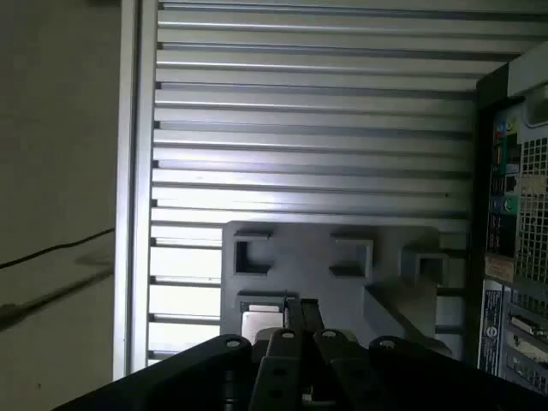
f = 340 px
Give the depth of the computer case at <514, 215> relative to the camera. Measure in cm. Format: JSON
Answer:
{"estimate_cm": 28.6}
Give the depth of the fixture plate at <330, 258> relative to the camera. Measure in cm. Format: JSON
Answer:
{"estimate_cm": 33.8}
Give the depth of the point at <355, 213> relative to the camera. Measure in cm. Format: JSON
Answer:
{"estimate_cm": 34.3}
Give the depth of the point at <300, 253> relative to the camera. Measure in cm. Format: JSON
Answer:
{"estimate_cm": 33.8}
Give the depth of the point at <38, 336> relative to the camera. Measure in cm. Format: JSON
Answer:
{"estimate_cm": 122.8}
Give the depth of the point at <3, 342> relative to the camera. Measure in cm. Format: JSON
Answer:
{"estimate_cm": 123.1}
